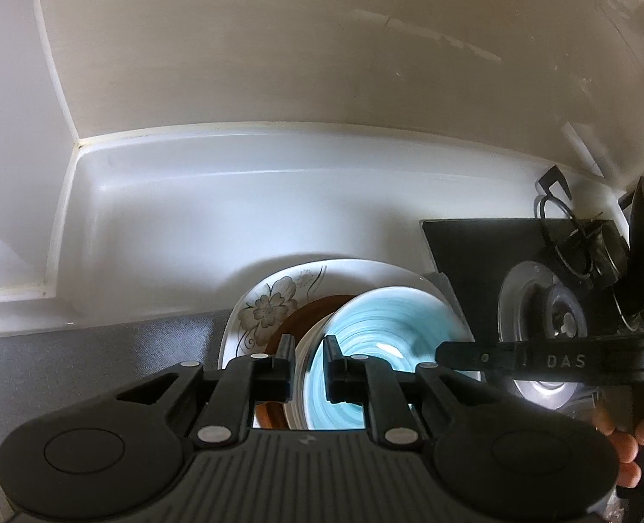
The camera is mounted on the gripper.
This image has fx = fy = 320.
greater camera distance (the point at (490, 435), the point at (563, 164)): the point at (563, 164)
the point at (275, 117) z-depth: 30.3 centimetres
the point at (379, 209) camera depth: 35.5 centimetres
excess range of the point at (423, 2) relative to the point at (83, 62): 2.8 centimetres
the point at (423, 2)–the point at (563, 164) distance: 48.7 centimetres
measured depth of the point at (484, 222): 39.5 centimetres
